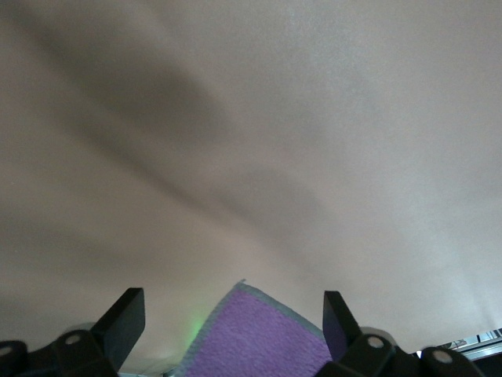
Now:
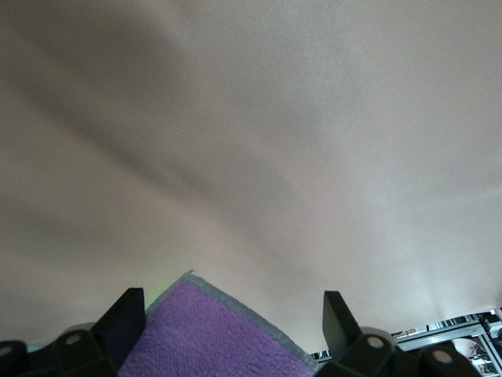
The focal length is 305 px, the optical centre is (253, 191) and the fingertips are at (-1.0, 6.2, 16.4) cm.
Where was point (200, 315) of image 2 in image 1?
[261, 322]
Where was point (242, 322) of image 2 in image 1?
[297, 328]
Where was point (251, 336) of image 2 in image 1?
[305, 341]
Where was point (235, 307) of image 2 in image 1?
[291, 315]
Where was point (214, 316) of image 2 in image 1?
[273, 323]
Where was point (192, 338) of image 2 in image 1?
[255, 342]
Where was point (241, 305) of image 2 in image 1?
[296, 313]
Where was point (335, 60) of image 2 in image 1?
[355, 90]
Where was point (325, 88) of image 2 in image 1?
[348, 114]
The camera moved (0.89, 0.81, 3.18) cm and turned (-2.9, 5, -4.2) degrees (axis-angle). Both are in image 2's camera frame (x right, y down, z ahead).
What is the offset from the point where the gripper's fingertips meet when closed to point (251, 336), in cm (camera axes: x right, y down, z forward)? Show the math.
Match in image 1: (305, 341)
Lens distortion: small
Without the rotation = (305, 341) rotated by (2.9, -5, 4.2) degrees = (267, 323)
Disparity in x = 267 − 251 = 16 px
Pixels from centre = 267 − 253 = 14 px
Depth = (focal length × move right − pixels from centre × move ahead) / disparity = (305 × 0.89 − 14 × 3.18) / 16 = (271.45 − 44.52) / 16 = 226.93 / 16 = 14.2 cm
Right of the camera = (x − centre x) × depth / focal length = (251 − 253) × 14.2 / 305 = -0.1 cm
Down from the camera = (y − centre y) × depth / focal length = (336 − 191) × 14.2 / 305 = 6.8 cm
From the fingertips = (right, down, depth) − fingertips = (-0.1, 6.8, 14.2) − (-1.0, 6.2, 16.4) = (0.9, 0.6, -2.2) cm
Between the fingers? yes
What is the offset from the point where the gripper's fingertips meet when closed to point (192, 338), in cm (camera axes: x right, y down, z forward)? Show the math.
Match in image 1: (255, 342)
Lens distortion: small
Without the rotation = (255, 342) rotated by (2.9, -5, 4.2) degrees = (218, 323)
Disparity in x = 218 − 192 = 26 px
Pixels from centre = 218 − 253 = -35 px
Depth = (focal length × move right − pixels from centre × move ahead) / disparity = (305 × 0.89 − (-35) × 3.18) / 26 = (271.45 − (-111.3)) / 26 = 382.75 / 26 = 14.7 cm
Right of the camera = (x − centre x) × depth / focal length = (192 − 253) × 14.7 / 305 = -2.9 cm
Down from the camera = (y − centre y) × depth / focal length = (338 − 191) × 14.7 / 305 = 7.1 cm
From the fingertips = (right, down, depth) − fingertips = (-2.9, 7.1, 14.7) − (-1.0, 6.2, 16.4) = (-1.9, 0.9, -1.7) cm
Between the fingers? yes
